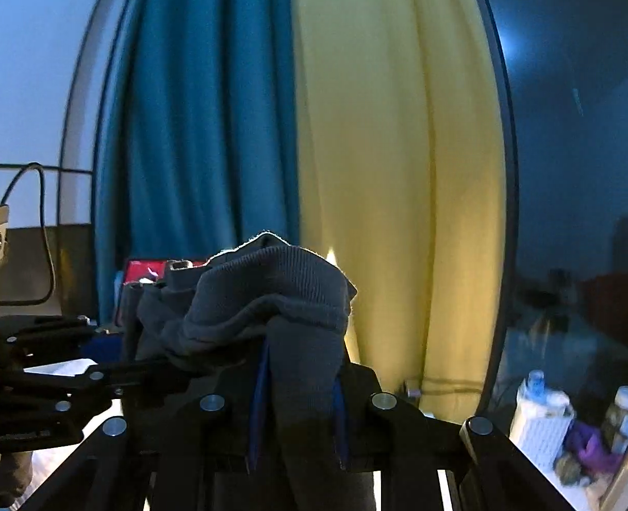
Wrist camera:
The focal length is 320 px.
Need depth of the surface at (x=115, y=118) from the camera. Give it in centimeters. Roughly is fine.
Depth: 60cm.
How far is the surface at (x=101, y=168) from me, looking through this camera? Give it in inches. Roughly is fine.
It's roughly 24in from the lens.
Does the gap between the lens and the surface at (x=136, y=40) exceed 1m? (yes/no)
no
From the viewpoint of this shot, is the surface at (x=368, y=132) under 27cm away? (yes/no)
no
